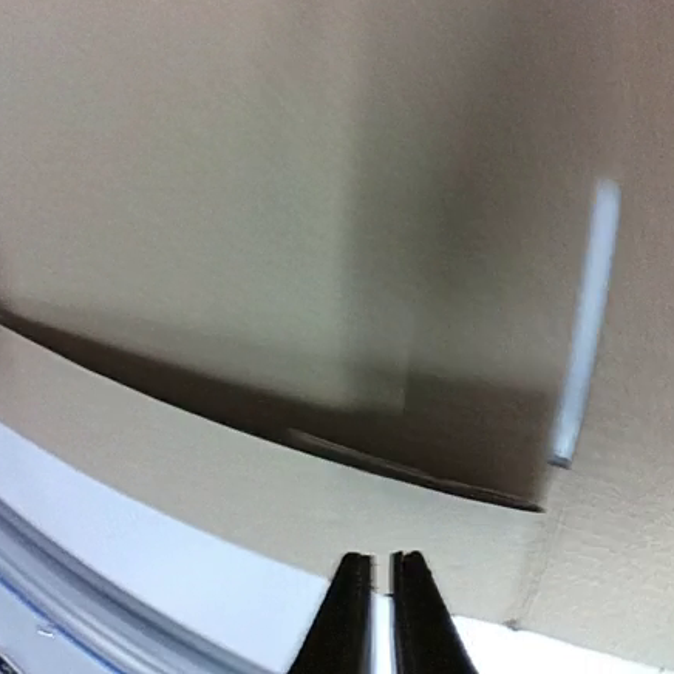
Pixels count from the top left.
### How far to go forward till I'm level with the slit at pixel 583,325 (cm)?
Approximately 2.8 cm.

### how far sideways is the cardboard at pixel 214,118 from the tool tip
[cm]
Left: 3.9 cm.

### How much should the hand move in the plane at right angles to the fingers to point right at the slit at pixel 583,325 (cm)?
Right: 4.0 cm and up: 3.9 cm.

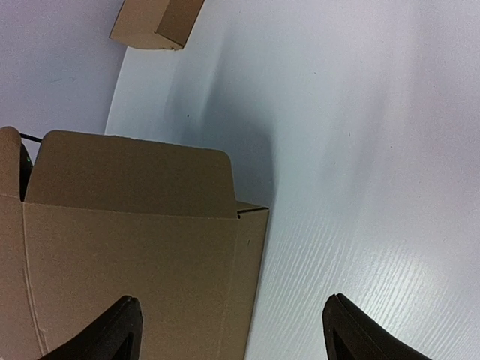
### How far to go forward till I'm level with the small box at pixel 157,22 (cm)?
Approximately 36.8 cm.

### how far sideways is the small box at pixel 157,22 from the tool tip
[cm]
Left: 12.0 cm.

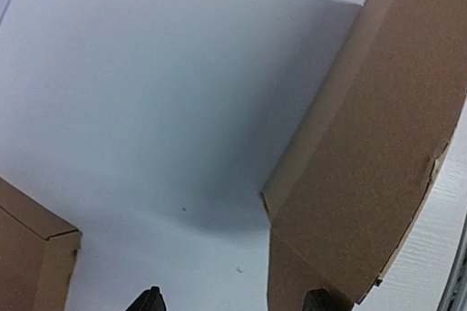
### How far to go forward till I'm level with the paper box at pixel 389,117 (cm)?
Approximately 3.4 cm.

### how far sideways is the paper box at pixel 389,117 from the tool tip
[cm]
Right: 5.5 cm.

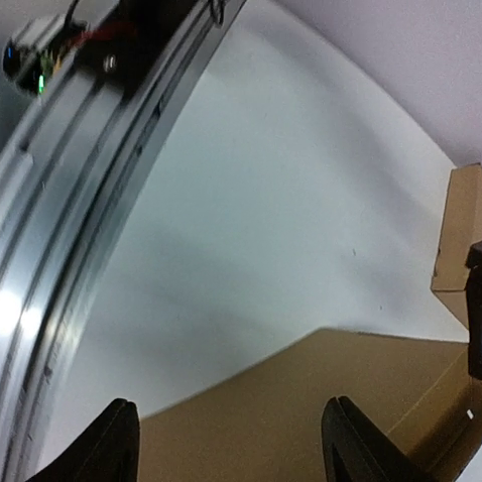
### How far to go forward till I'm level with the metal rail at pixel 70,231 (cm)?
Approximately 17.9 cm.

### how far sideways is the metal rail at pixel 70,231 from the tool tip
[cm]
Left: 13.1 cm.

